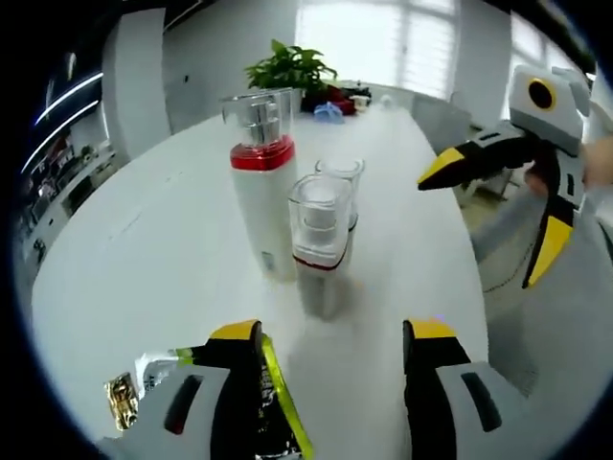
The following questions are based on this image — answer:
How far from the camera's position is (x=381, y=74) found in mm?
1526

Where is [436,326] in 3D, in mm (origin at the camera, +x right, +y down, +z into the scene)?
(57, 47, 87)

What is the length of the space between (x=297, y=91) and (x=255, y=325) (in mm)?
911

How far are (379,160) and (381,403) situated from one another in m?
0.439

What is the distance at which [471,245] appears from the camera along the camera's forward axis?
24.1 cm

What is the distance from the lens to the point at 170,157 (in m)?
0.476

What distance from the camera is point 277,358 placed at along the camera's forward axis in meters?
0.142

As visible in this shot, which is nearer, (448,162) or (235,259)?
(448,162)

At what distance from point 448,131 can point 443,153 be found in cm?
138.6

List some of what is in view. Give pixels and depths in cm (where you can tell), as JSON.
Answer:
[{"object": "short bottle", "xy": [321, 240], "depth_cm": 10.2}, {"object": "white table", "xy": [145, 259]}, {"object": "gold wrapper", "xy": [119, 398]}, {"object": "potted plant", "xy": [293, 67], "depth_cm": 63.6}, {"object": "tall bottle", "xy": [260, 183], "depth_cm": 11.8}]

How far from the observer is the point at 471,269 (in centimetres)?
21.1

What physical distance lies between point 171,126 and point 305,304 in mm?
3647

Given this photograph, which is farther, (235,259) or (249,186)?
(235,259)

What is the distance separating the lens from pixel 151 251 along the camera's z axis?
0.209m

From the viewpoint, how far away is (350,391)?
124 millimetres

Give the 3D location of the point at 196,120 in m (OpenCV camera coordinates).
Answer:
(-1.870, -1.677, 2.129)

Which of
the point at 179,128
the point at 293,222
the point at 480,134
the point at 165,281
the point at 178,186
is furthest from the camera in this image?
the point at 179,128

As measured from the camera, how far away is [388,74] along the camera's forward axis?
150.8 cm
